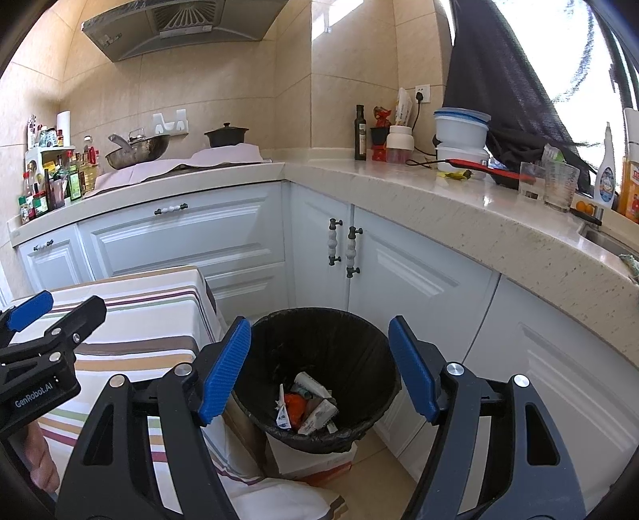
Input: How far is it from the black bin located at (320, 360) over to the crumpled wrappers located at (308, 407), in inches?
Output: Estimated: 4.5 in.
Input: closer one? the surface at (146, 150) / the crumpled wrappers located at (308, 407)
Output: the crumpled wrappers located at (308, 407)
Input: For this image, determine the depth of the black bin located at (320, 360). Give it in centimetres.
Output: I'd say 50.0 cm.
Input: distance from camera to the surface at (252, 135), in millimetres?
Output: Looks like 1207 mm.
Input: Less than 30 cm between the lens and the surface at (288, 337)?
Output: No.
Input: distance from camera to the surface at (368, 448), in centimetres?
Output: Roughly 62.9 cm from the viewpoint.
